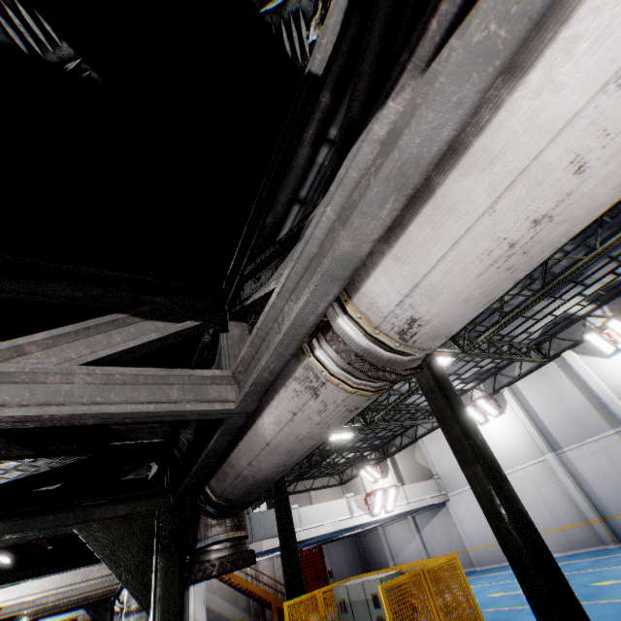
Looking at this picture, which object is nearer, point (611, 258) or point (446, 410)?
point (446, 410)

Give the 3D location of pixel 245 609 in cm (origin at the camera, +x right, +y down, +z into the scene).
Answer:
(-466, 2130, 2209)

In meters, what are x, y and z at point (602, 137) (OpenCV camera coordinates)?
(0.56, -0.33, 0.60)

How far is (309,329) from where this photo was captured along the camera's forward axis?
109cm

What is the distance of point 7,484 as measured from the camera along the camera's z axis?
332 cm

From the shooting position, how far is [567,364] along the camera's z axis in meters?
16.6

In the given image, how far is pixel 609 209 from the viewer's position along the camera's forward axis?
995 cm

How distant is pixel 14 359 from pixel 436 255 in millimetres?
1550

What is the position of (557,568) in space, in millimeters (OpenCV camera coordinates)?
(3281, 3422, 4125)

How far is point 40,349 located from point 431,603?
6.99 metres

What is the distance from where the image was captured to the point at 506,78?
2.12 feet

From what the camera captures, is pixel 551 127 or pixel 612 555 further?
pixel 612 555

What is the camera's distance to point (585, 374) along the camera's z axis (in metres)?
15.7

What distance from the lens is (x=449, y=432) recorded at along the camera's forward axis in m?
5.33

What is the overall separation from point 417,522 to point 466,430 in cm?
2381

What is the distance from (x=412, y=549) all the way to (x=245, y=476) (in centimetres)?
2884

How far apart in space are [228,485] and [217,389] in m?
0.96

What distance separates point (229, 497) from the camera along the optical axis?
2154 mm

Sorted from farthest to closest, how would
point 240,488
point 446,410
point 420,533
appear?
point 420,533 > point 446,410 > point 240,488

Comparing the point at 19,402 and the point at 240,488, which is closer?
the point at 19,402

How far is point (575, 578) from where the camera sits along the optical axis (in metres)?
11.5

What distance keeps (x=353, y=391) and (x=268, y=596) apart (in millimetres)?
27567

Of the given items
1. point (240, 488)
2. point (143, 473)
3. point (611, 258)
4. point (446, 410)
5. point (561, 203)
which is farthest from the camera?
point (611, 258)
